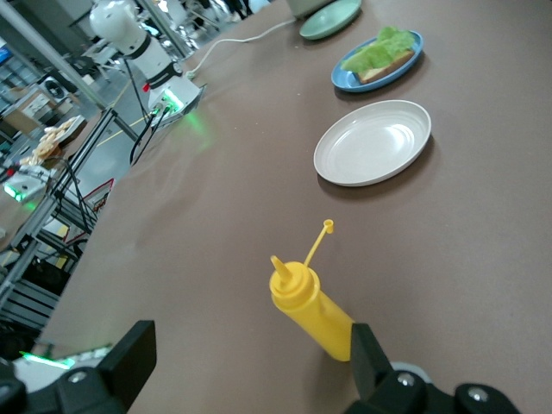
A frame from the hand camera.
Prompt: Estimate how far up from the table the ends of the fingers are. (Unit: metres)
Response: Around 0.241 m.

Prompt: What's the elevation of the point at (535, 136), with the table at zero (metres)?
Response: Around 0.000 m.

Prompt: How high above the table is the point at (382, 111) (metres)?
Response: Around 0.015 m.

